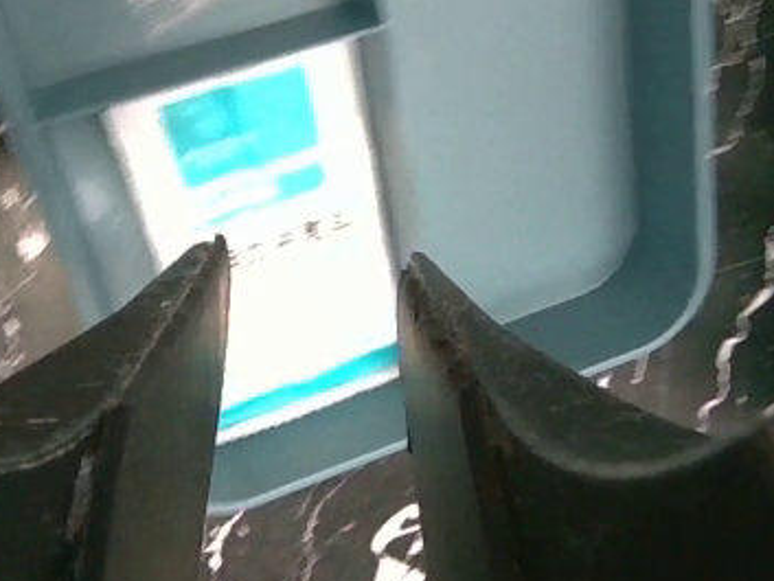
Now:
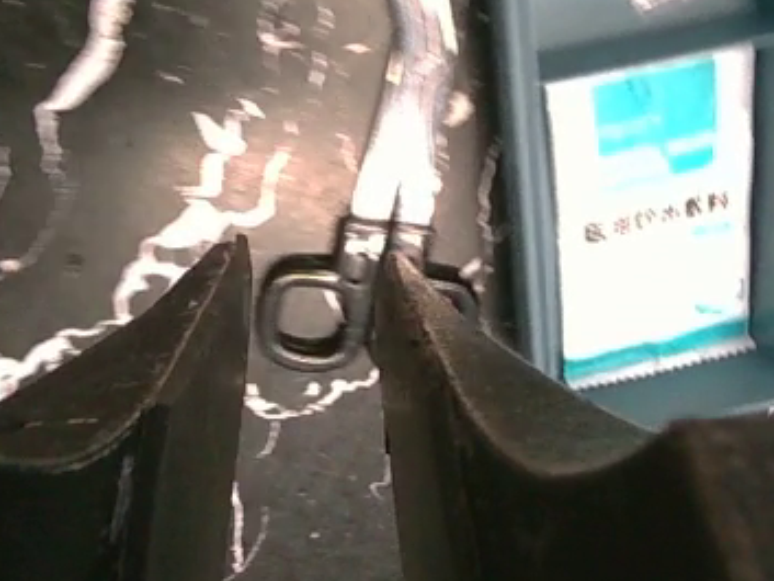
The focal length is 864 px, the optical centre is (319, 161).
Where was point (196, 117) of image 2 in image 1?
out of view
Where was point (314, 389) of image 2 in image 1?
out of view
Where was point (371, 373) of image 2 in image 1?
hidden
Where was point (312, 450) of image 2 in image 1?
out of view
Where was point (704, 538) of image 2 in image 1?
on the gripper
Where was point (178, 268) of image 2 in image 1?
out of view
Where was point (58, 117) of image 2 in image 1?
out of view
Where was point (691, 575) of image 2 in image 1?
on the gripper
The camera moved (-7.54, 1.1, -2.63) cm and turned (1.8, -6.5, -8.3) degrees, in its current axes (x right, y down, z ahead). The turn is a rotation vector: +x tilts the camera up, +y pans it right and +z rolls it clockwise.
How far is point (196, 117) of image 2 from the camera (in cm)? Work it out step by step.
Same point in image 1: out of view, so can't triangulate
Estimated depth ~ 21.6 cm
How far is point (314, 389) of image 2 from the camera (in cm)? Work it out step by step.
Same point in image 1: out of view, so can't triangulate
Estimated depth ~ 24.9 cm
